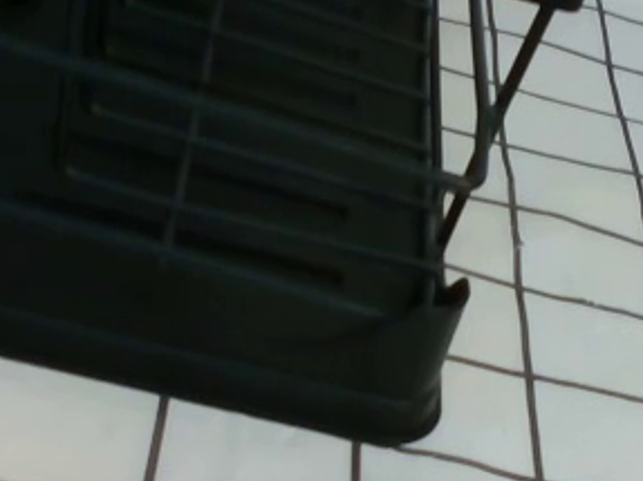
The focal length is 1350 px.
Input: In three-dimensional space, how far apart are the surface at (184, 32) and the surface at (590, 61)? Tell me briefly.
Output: About 16.5 cm.
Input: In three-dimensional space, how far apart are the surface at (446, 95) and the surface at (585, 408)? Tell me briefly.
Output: About 13.9 cm.
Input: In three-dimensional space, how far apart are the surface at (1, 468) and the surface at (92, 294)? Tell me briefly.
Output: About 5.1 cm.
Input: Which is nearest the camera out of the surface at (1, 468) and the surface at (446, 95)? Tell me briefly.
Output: The surface at (1, 468) is nearer.
